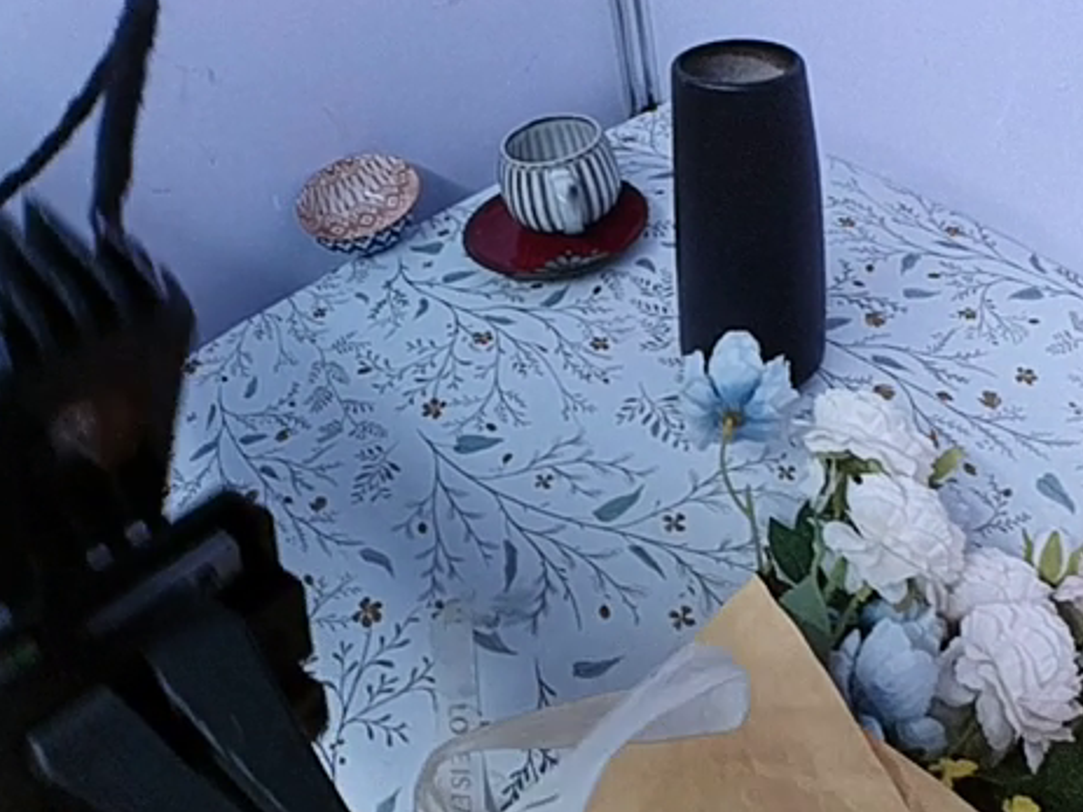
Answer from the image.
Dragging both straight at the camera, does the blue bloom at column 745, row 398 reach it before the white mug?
yes

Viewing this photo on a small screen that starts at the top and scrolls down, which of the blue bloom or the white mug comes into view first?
the white mug

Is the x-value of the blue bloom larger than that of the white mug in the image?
yes

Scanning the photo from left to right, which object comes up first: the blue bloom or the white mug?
the white mug

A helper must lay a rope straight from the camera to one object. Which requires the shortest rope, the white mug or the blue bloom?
the blue bloom

